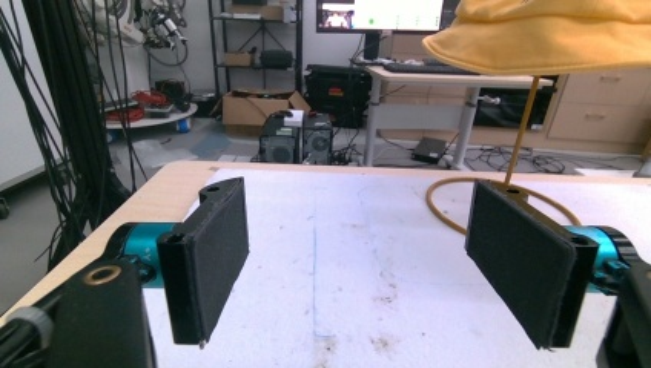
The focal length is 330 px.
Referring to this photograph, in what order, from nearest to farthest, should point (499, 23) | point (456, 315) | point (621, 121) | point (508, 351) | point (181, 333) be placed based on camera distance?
point (181, 333)
point (508, 351)
point (456, 315)
point (499, 23)
point (621, 121)

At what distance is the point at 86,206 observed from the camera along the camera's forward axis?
1.030 meters

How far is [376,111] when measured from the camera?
5.903ft

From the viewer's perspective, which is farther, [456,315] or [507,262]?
[456,315]

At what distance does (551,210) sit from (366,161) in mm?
1572

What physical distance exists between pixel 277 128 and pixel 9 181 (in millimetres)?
1268

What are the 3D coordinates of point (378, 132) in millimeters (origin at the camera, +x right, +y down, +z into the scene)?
(429, -419, 2714)

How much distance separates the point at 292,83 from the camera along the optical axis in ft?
9.941

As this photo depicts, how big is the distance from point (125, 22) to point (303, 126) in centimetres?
152.9

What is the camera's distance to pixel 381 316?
232mm

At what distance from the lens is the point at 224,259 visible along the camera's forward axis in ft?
0.281

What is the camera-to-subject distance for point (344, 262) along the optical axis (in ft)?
0.926

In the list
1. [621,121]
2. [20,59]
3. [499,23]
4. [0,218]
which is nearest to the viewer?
[499,23]

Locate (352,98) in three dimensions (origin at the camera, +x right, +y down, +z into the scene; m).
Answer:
(0.218, -0.700, 2.736)

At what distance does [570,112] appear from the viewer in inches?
98.88

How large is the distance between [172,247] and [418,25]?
5.847 feet

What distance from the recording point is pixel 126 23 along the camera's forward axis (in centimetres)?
217.4

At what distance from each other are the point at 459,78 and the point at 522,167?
1.219 meters

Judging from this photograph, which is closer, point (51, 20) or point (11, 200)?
point (51, 20)

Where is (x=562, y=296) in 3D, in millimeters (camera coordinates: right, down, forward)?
(49, 23, 68)

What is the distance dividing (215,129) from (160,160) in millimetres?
691

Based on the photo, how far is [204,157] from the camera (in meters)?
2.128

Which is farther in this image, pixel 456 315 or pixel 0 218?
pixel 0 218
